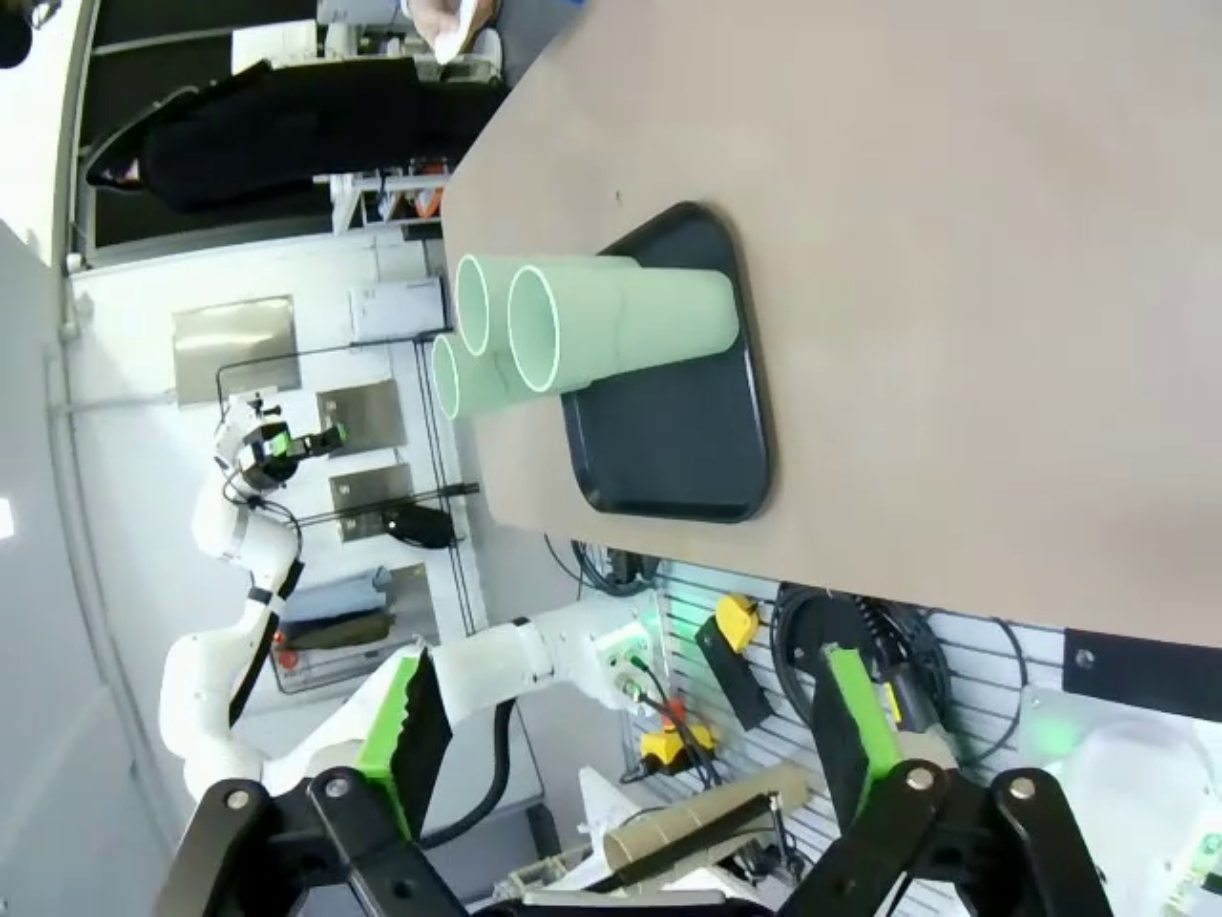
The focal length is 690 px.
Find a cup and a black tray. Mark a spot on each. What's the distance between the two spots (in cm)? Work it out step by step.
Cup: at (583, 325), depth ≈ 43.7 cm
Black tray: at (669, 440), depth ≈ 62.9 cm
Difference across the image ≈ 9.3 cm
Depth difference = 62.9 - 43.7 = 19.2 cm
Straight-line distance = √(difference across the image² + depth difference²) = √(9.3² + 19.2²) = 21.3 cm
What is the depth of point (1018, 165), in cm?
29.1
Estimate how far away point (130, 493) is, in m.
3.346
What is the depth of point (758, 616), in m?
0.804
